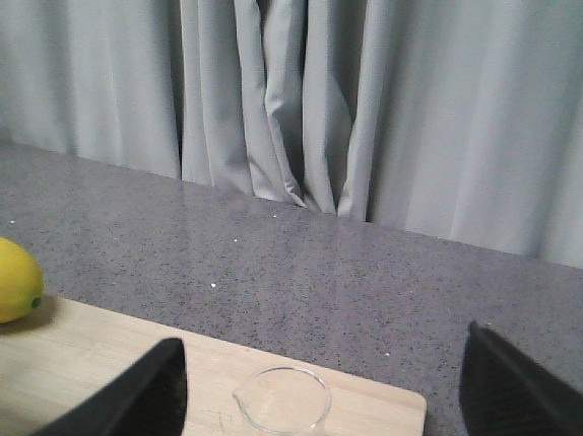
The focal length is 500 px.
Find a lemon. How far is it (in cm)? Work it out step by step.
Location: (21, 278)
Edge pixels: (21, 247), (21, 315)
Size in the image = 315 - 247 = 68 px
True size ≈ 5.2 cm
Depth = focal length * true size / size in the image = 500 * 5.2 / 68 = 38.2 cm
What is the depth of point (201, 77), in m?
0.65
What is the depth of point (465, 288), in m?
0.54
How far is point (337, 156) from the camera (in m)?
0.65
